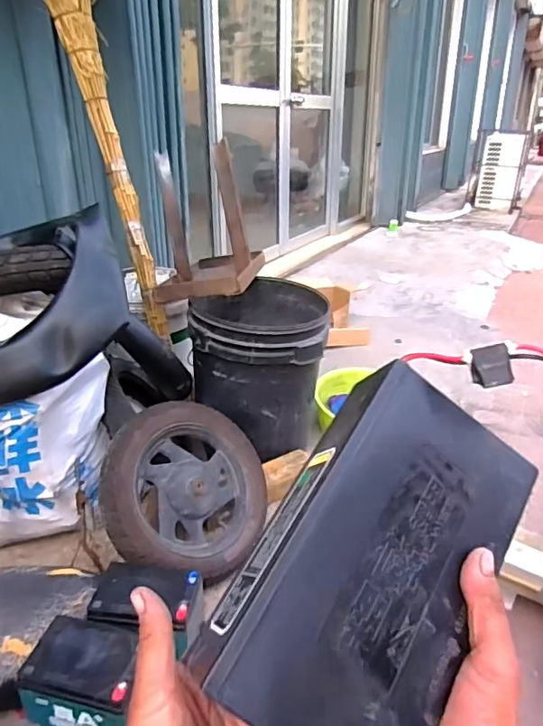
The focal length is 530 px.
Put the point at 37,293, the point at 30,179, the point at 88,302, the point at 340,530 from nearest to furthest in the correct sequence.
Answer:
the point at 340,530
the point at 88,302
the point at 37,293
the point at 30,179

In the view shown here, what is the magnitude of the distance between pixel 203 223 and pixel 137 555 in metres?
1.899

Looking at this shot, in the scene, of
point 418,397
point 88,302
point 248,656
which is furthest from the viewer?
point 88,302

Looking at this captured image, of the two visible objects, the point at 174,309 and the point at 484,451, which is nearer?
the point at 484,451

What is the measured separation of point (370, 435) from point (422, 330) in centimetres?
213.0

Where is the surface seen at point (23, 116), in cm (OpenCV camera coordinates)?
(-64.0, -63.5, 137.4)

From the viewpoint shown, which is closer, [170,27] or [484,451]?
[484,451]

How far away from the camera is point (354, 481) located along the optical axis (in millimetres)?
354

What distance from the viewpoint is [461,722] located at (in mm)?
314

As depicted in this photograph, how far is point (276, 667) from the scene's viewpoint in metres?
0.307

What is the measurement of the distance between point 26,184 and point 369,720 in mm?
1462

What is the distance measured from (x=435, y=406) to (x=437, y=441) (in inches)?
0.97

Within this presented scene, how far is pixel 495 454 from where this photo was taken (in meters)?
0.391

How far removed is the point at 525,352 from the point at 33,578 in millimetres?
844

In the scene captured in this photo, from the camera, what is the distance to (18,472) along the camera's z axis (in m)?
1.003

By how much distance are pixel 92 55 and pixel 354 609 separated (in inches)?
53.24

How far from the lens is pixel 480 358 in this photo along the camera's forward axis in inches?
14.82

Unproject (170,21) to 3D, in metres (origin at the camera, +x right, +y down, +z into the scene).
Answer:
(-0.308, -1.045, 1.635)

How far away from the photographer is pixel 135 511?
3.178ft

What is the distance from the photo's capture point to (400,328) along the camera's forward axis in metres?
2.351

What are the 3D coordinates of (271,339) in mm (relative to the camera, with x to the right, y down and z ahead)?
(1, -53, 1180)

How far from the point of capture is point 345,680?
1.028 ft
